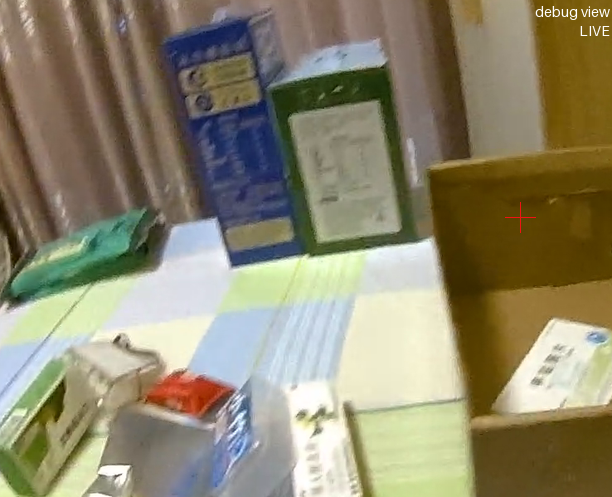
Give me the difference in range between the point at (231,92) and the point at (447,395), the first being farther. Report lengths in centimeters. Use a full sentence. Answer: Seen from the camera, the point at (231,92) lies further off than the point at (447,395) by about 20.4 cm.
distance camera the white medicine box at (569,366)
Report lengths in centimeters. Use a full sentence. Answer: The scene depth at the white medicine box at (569,366) is 39.8 cm.
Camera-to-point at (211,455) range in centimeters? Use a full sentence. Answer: As far as I can tell, the point at (211,455) is 42.3 cm from the camera.
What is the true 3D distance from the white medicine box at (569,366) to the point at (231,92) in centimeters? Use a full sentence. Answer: The 3D distance between the white medicine box at (569,366) and the point at (231,92) comes to 43.6 cm.
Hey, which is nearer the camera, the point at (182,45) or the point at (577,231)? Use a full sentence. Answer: Of the point at (577,231) and the point at (182,45), the one nearer the lens is the point at (577,231).
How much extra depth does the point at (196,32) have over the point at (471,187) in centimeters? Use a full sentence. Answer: Subtracting the depth of the point at (471,187) from that of the point at (196,32) gives 10.7 cm.
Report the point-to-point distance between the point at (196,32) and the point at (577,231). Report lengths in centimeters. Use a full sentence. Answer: The direct distance between the point at (196,32) and the point at (577,231) works out to 42.4 cm.
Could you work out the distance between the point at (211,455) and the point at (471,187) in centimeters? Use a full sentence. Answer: The direct distance between the point at (211,455) and the point at (471,187) works out to 30.4 cm.
